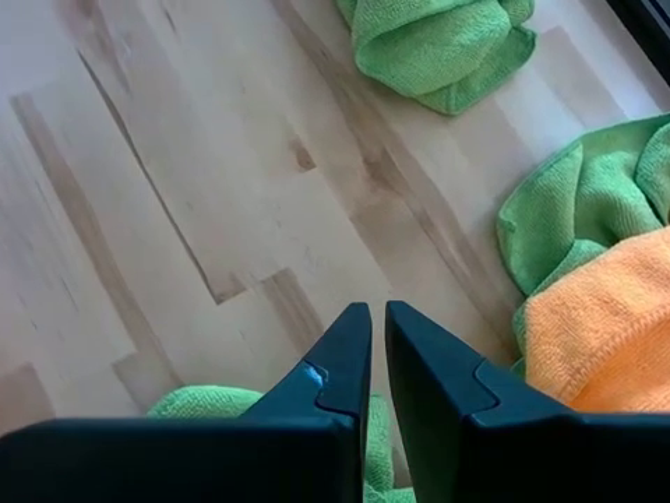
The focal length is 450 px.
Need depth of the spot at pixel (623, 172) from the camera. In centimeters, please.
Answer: approximately 28.7cm
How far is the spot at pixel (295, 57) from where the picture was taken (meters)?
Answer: approximately 0.282m
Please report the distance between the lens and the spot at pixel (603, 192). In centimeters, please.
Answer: approximately 27.0cm
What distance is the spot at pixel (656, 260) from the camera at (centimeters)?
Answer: approximately 22.0cm
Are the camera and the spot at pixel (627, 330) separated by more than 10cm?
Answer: yes
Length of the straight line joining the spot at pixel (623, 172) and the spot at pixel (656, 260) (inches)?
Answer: approximately 3.6in
